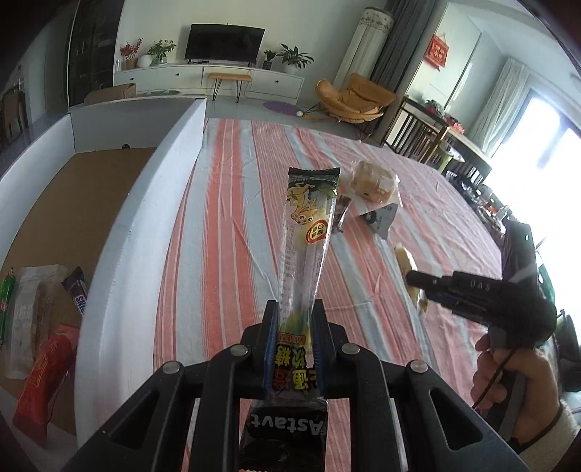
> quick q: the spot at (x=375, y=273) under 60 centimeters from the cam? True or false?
True
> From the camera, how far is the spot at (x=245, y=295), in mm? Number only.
219
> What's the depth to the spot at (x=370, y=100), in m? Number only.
1.916
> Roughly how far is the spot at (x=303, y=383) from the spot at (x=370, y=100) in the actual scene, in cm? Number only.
261.9
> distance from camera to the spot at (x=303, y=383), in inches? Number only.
3.3
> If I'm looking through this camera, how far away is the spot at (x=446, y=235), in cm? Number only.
43.3
